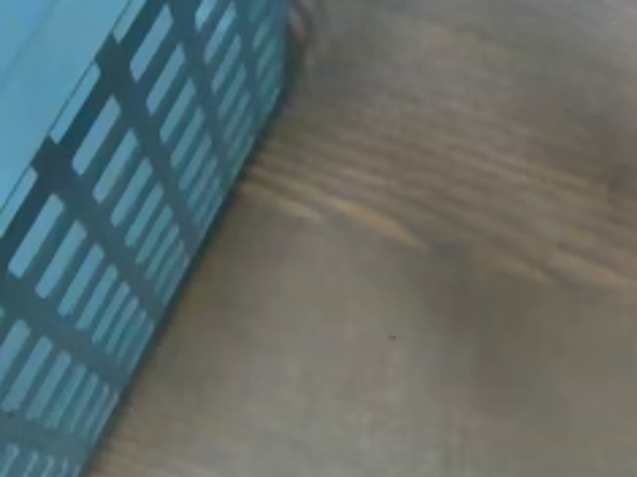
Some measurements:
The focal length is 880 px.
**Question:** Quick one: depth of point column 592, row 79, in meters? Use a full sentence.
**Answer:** The z-distance from the camera to point column 592, row 79 is 0.542 m.

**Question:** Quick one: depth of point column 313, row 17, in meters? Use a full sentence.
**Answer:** The z-distance from the camera to point column 313, row 17 is 0.572 m.

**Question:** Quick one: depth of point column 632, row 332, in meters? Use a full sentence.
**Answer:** The z-distance from the camera to point column 632, row 332 is 0.482 m.

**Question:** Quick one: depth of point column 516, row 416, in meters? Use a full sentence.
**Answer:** The z-distance from the camera to point column 516, row 416 is 0.471 m.

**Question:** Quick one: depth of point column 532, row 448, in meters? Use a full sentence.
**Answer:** The z-distance from the camera to point column 532, row 448 is 0.464 m.

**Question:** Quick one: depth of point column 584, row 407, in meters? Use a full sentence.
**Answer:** The z-distance from the camera to point column 584, row 407 is 0.469 m.

